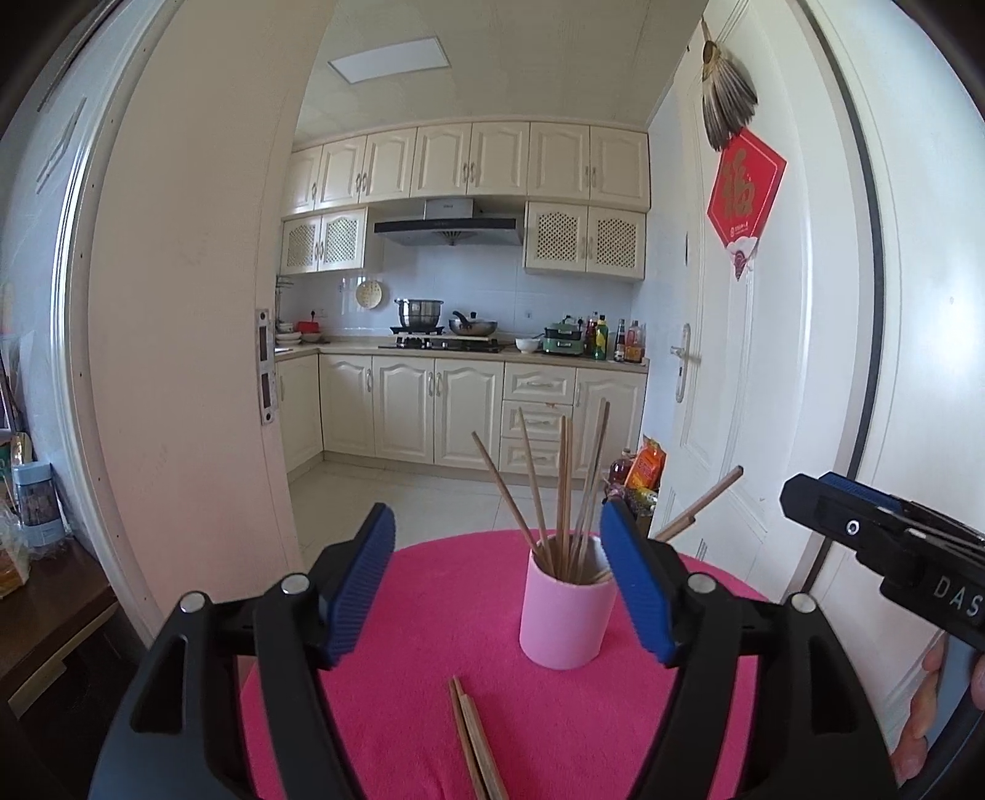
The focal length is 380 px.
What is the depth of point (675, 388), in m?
1.565
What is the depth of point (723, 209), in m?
0.737
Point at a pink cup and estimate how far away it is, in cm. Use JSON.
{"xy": [566, 618], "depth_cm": 26.8}
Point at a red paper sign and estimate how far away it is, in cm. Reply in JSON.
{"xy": [750, 170], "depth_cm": 56.0}
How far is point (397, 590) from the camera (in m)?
0.386
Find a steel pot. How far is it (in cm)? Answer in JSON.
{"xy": [418, 315], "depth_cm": 235.0}
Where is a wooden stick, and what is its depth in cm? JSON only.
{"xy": [456, 704], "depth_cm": 24.1}
